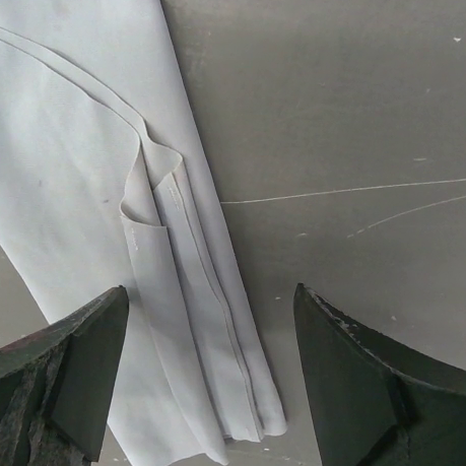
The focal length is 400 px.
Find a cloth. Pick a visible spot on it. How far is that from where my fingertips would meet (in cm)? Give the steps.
Where the fingertips would meet: at (210, 296), depth ≈ 14.9 cm
Cloth: at (43, 88), depth ≈ 12.7 cm
Ahead = object depth - fingertip depth = 12.7 - 14.9 = -2.2 cm
Right of the fingertips ≈ -5.3 cm
Down from the fingertips ≈ -6.9 cm
Total distance = √(ahead² + right² + down²) = √((-2.2)² + (-5.3)² + (-6.9)²) = 9.0 cm
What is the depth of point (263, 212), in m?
0.144
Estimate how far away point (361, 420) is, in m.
0.081
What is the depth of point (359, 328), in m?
0.102
